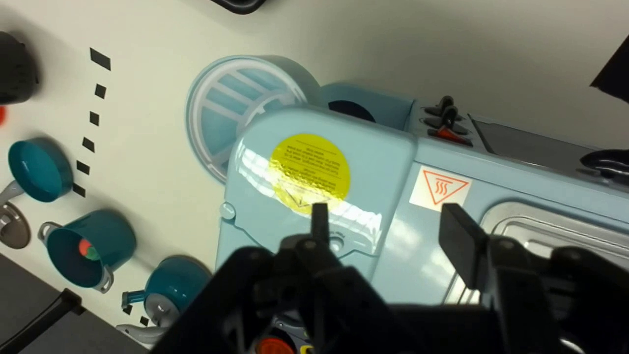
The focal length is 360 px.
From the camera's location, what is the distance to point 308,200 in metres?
0.283

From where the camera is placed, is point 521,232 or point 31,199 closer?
point 521,232

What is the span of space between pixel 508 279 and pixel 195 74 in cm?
49.4

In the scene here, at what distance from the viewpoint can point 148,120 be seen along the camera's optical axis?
55.3 centimetres

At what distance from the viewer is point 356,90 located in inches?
17.18

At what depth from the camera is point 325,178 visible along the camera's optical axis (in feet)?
0.895

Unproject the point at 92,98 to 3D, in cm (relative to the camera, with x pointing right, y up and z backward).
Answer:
(-35.2, 12.5, -56.8)

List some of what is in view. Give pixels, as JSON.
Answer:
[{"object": "small round button", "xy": [336, 245]}]

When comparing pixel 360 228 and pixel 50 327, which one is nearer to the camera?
pixel 360 228

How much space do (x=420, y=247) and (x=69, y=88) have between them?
1.940ft

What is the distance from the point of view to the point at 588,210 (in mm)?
238

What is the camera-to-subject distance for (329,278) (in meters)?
0.098

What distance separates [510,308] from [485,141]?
8.77 inches

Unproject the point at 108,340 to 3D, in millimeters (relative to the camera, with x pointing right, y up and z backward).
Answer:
(-459, -361, -799)

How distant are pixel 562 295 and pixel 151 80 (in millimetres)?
551

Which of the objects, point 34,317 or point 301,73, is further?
point 34,317

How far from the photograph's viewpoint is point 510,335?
76 mm

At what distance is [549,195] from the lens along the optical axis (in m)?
0.240
